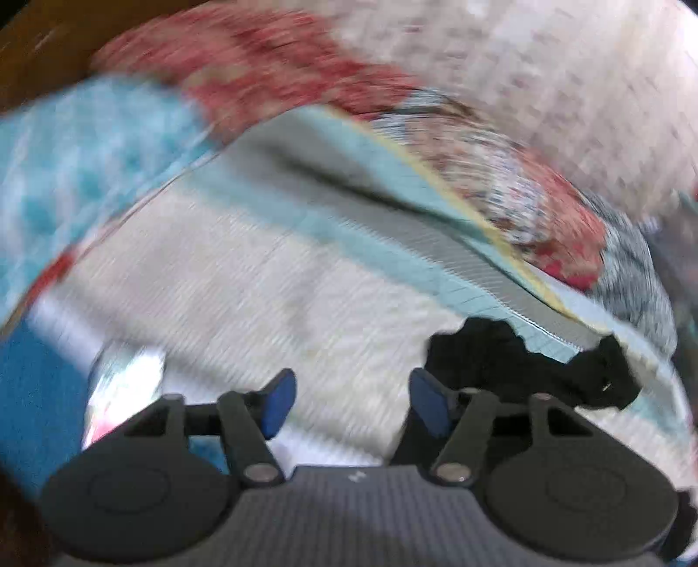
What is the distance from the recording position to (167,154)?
441 millimetres

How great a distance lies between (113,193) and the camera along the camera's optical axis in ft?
1.14

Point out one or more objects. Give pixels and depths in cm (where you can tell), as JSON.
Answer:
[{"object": "black pants", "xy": [524, 367]}, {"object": "phone", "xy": [122, 393], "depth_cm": 23.0}, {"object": "patterned bedspread", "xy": [271, 297], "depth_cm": 37.2}]

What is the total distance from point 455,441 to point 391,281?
410 mm

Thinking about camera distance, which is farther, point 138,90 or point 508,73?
point 508,73

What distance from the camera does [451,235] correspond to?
623mm

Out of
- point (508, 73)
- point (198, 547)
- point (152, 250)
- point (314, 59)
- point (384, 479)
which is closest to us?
point (198, 547)

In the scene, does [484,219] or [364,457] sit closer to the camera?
[364,457]

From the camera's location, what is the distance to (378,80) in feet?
2.52

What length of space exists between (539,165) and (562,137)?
43.4 centimetres

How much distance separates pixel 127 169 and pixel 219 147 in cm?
21.4

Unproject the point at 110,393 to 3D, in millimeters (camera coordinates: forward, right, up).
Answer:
(224, -226, -86)

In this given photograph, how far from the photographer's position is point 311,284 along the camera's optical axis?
1.342 feet

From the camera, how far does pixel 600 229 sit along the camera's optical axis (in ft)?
2.25

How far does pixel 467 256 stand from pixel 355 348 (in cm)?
35.4

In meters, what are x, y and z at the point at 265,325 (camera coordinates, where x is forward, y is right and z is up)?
(0.340, -0.099, -0.028)

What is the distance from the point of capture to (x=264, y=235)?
0.45 meters

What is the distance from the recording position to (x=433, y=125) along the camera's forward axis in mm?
744
